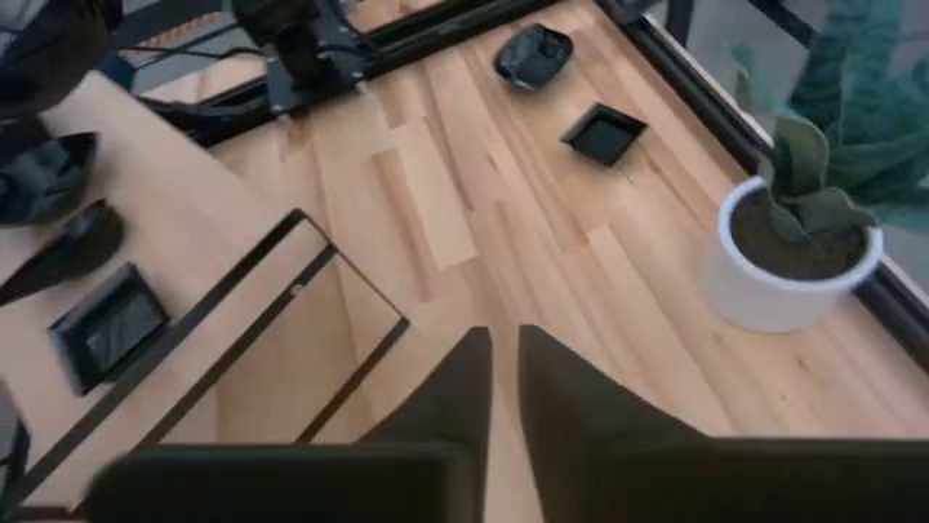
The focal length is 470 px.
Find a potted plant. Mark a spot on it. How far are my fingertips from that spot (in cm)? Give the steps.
Where the fingertips would meet: pixel (506, 345), depth ≈ 10.9 cm
Potted plant: pixel (765, 254), depth ≈ 31.0 cm
Forward = object depth − fingertip depth = 31.0 − 10.9 = 20.1 cm
Right of the fingertips ≈ 19.2 cm
Down from the fingertips ≈ -2.5 cm
Straight-line distance = √(forward² + right² + down²) = √(20.1² + 19.2² + (-2.5)²) = 27.9 cm
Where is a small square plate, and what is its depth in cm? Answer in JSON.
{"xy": [607, 130], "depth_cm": 47.2}
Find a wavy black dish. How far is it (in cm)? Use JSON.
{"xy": [47, 175], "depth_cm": 35.3}
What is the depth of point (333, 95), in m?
0.586
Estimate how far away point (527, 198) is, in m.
0.460
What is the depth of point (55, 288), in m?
0.322
